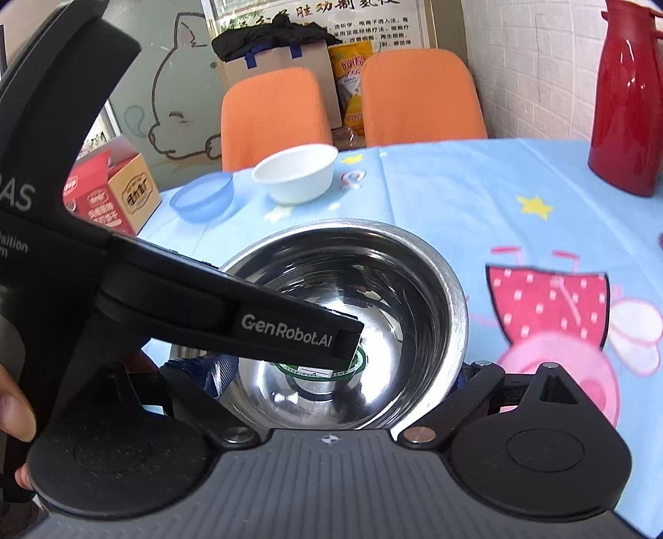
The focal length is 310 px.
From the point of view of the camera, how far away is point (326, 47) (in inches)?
37.43

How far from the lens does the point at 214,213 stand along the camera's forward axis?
0.400 m

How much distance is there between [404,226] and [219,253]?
8.32 inches

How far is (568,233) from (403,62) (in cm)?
77.6

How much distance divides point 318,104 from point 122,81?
130.3cm

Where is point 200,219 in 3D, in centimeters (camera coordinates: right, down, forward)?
(-18.2, -7.0, 39.8)

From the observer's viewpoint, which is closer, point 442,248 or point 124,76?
point 442,248

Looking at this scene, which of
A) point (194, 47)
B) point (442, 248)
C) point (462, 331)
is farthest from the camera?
point (194, 47)

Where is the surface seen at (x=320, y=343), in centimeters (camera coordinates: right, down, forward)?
(-0.4, 2.5, 10.3)

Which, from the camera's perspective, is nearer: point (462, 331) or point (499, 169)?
point (462, 331)

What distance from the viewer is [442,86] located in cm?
77.9

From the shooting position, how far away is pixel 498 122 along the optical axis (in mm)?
940

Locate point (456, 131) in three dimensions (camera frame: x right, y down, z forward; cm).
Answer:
(38.0, -42.2, 82.7)

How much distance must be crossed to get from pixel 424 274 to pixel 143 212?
1.692 feet

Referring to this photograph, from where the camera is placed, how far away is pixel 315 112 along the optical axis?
81.7 cm

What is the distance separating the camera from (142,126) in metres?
1.371

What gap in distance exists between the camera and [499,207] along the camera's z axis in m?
0.313

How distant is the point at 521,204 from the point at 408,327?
10.60 inches

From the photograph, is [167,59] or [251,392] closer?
[251,392]

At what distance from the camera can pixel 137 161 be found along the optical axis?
0.458 m

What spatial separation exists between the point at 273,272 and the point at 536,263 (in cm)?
23.1

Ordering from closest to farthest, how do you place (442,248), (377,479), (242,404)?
(377,479) → (242,404) → (442,248)

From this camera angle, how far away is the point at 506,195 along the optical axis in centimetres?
32.9
